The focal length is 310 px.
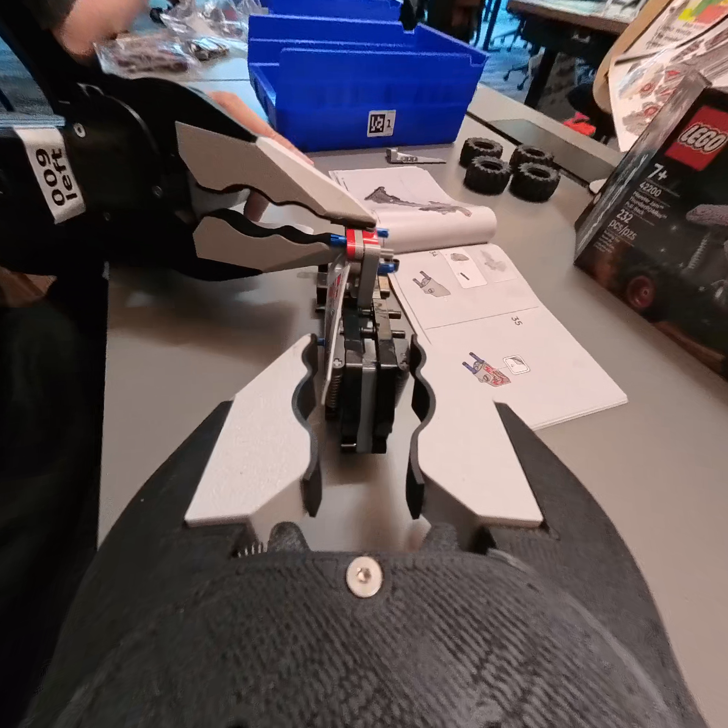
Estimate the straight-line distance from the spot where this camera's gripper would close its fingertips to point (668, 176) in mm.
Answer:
278

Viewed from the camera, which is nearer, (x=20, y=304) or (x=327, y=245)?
(x=327, y=245)

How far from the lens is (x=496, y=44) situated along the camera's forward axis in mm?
4362

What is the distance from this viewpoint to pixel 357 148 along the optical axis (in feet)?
1.456

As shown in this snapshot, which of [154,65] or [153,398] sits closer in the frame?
[153,398]

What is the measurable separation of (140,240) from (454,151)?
1.546 feet

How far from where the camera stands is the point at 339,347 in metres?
0.145

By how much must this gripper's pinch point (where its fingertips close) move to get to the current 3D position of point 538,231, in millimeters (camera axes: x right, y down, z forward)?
(200, -137, 197)

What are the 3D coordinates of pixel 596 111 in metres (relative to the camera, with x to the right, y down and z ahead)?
(1.293, -1.402, 1.695)

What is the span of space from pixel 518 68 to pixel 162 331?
5537 millimetres

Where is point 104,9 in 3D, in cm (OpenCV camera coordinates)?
(-54.2, -74.1, 63.8)

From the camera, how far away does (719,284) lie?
0.740 ft

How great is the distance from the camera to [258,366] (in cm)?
21.4

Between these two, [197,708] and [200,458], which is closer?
[197,708]

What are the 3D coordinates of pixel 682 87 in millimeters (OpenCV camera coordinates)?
(259, -224, 248)

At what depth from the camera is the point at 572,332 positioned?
10.15 inches

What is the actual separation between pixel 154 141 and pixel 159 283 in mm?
128

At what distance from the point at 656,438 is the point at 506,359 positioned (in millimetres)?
106

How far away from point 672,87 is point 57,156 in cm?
51.3

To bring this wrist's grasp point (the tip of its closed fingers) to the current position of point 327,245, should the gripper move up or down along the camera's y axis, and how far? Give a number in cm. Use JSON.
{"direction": "up", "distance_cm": 4.8}

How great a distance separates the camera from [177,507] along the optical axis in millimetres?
63

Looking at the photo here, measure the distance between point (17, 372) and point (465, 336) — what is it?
0.314 metres

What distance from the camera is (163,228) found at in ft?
0.575

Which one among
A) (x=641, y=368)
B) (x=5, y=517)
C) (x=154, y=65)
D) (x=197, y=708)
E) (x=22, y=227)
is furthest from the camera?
(x=154, y=65)

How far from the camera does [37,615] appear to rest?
155 millimetres

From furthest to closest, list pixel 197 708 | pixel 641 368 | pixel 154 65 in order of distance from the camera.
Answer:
pixel 154 65 > pixel 641 368 > pixel 197 708

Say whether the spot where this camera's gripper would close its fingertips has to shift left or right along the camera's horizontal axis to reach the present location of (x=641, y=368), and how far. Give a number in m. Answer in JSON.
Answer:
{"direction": "right", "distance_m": 0.218}
